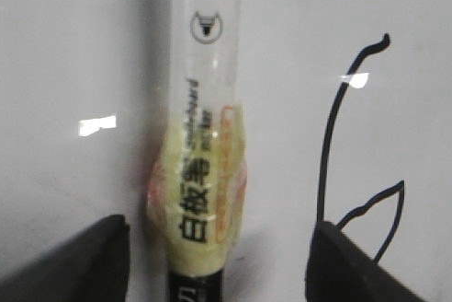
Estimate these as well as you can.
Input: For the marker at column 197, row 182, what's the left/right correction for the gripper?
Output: 4 mm left
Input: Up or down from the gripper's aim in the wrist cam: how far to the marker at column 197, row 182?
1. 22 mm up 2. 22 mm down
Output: 1
